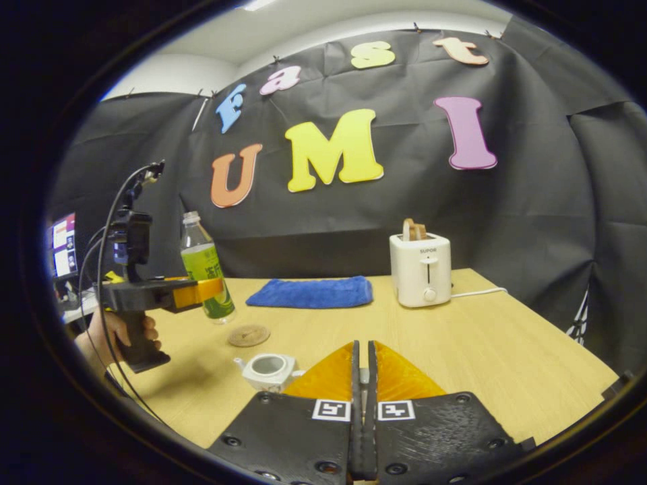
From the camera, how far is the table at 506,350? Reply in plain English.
In camera coordinates, the table at 506,350 has a depth of 18.6 centimeters.
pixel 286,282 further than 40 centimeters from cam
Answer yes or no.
yes
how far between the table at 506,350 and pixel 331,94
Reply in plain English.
A string stretched from the table at 506,350 to pixel 331,94 would measure 103.0 centimeters.
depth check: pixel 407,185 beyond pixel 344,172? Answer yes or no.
no
